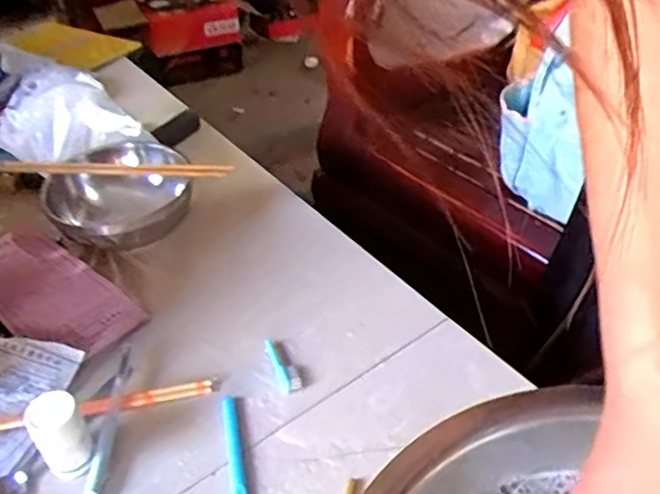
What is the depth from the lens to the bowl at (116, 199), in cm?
67.2
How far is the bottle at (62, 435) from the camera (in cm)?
45.6
